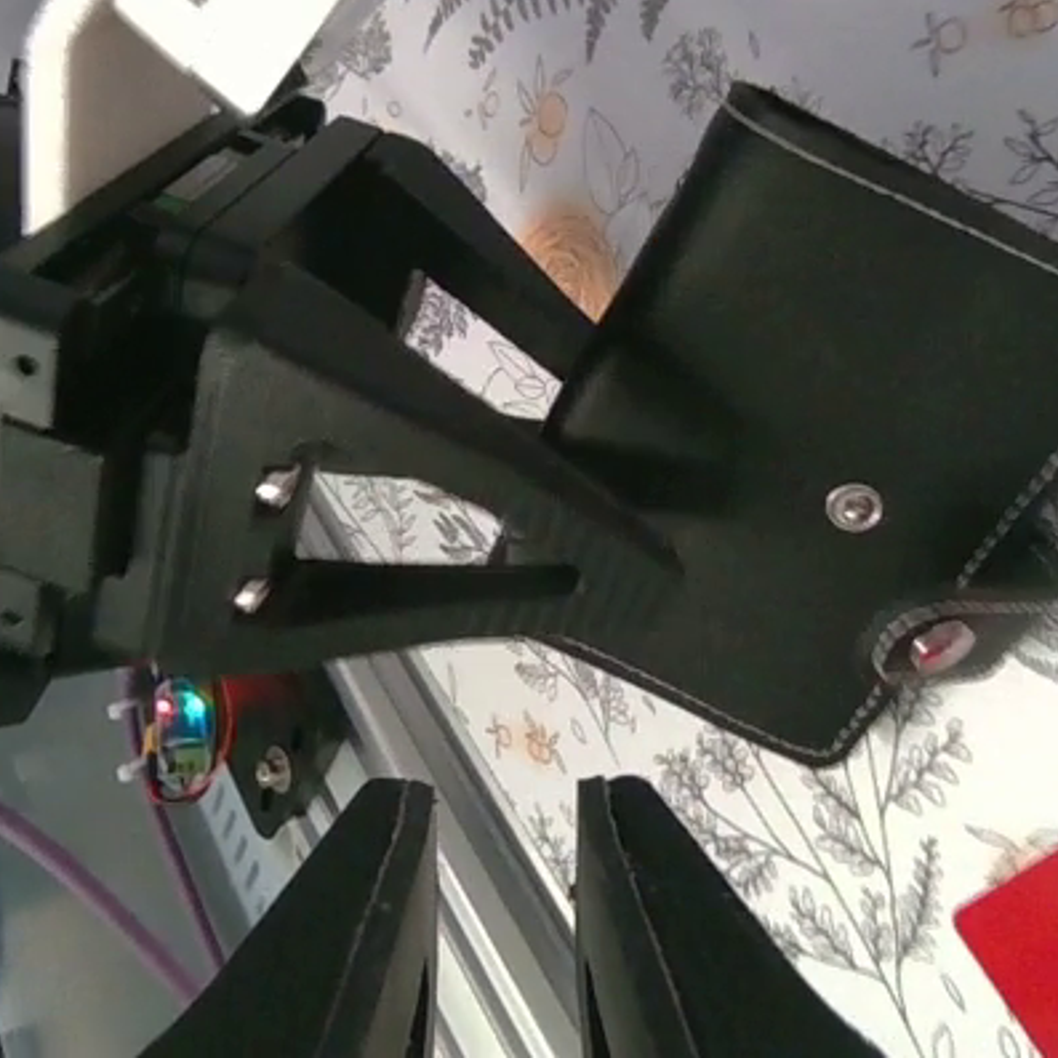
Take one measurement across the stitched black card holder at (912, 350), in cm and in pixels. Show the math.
Physical size ≈ 9.4 cm
Edges: (700, 713), (964, 195)
Size in the image = √((964 − 700)² + (713 − 195)²) = 581 px
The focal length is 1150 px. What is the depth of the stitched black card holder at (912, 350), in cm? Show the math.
Distance = focal length × physical size ÷ size in the image = 1150 × 9.4 ÷ 581 = 18.6 cm
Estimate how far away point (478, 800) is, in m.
0.322
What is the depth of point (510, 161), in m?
0.295
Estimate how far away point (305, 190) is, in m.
0.182
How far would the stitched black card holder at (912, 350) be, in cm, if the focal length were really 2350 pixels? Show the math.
Distance = focal length × physical size ÷ size in the image = 2350 × 9.4 ÷ 581 = 38.0 cm
